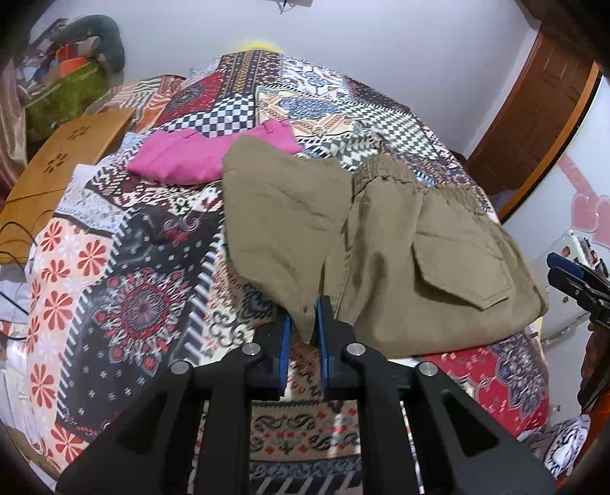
Question: I'd like the distance from the camera to the spot at pixel (263, 358). Report lengths in centimeters.
Answer: 7.3

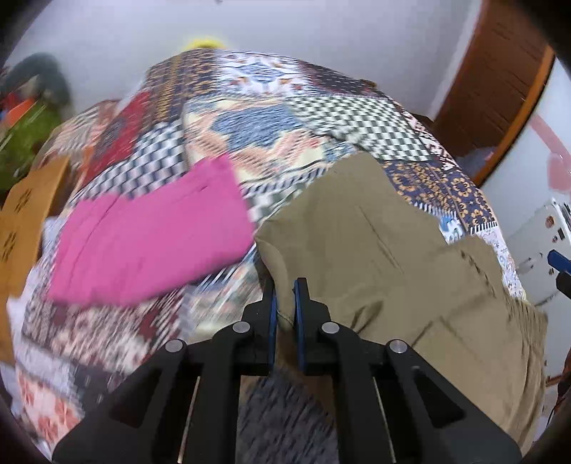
Question: I'd like the distance from the camera to the spot at pixel (261, 308). Report lengths in centimeters.
Answer: 8.7

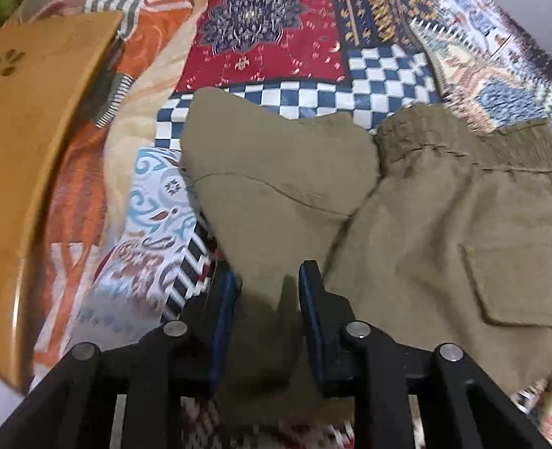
Question: I'd like the distance from the camera to the spot at pixel (51, 153). Report lengths in centimeters.
Answer: 22.2

